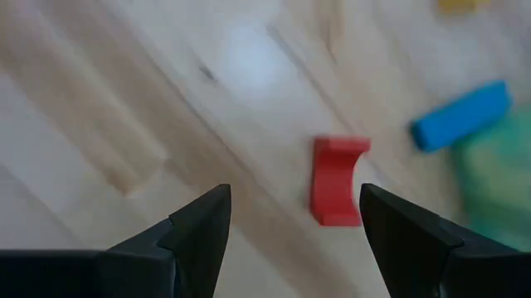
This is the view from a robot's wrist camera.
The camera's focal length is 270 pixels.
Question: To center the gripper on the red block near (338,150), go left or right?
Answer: right

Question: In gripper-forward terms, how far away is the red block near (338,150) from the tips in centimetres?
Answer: 9.2

